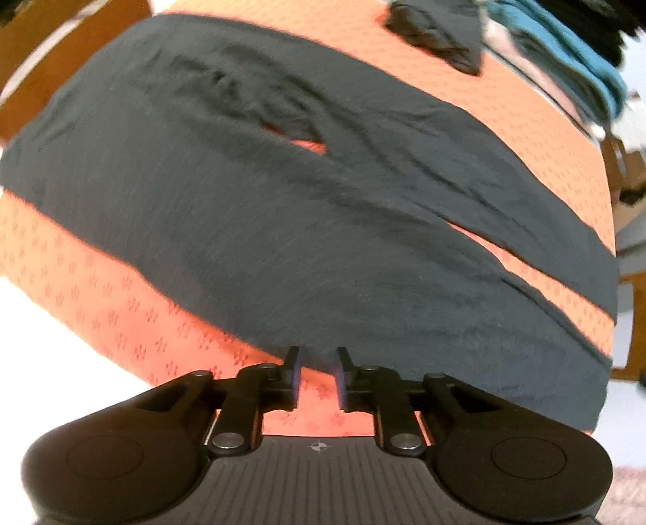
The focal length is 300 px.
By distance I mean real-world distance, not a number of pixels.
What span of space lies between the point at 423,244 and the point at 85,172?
0.305 m

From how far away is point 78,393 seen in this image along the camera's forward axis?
0.172m

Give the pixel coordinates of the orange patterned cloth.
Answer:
(101,291)

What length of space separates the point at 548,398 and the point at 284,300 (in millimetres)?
294

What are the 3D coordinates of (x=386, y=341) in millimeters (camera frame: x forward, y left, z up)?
(217, -50, -47)

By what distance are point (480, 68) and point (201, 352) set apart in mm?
483

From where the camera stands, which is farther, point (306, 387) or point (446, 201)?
point (446, 201)

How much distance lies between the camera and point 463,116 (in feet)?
0.886

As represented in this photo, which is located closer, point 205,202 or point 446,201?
point 205,202

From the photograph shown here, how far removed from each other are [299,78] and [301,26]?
0.422ft

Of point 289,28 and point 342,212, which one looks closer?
point 342,212

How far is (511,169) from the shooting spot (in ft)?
0.909

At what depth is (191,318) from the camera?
0.656 ft

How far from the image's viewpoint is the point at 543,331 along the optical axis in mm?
247

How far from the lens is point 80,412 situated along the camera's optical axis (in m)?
0.169

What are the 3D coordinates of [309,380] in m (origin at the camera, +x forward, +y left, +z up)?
(0.206, 0.007, -0.072)

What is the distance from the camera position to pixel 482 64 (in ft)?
1.100

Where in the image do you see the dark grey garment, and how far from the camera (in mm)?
[283,225], 220 mm

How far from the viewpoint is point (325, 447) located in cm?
5.9
